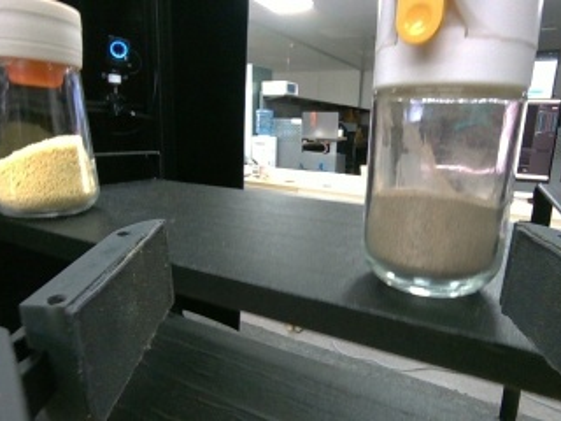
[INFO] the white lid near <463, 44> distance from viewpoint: 0.107 meters
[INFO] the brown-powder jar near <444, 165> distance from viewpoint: 0.115 meters
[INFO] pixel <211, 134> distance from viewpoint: 1.511 meters
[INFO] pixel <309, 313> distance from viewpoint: 0.127 meters
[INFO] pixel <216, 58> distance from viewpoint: 1.470 meters
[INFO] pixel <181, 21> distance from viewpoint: 1.399 meters
